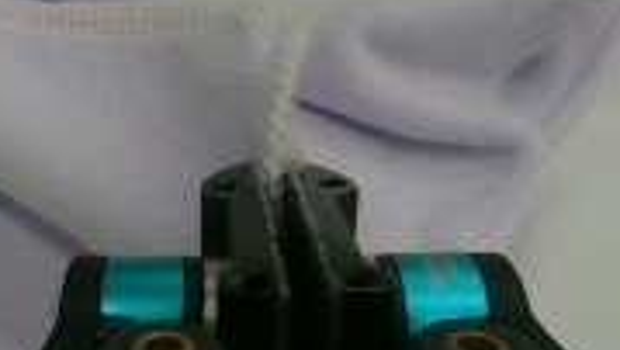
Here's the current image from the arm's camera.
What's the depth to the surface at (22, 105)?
6.1 inches.
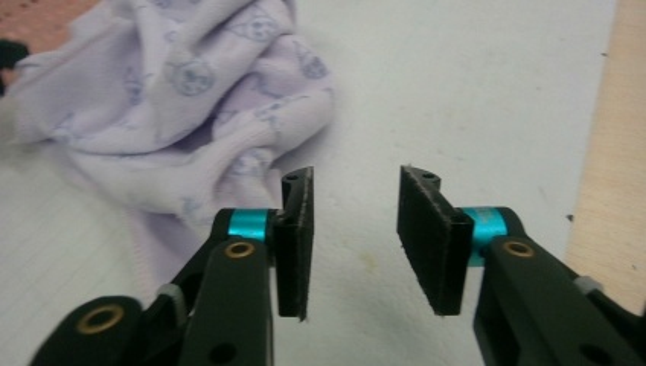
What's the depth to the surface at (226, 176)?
6.4 inches.
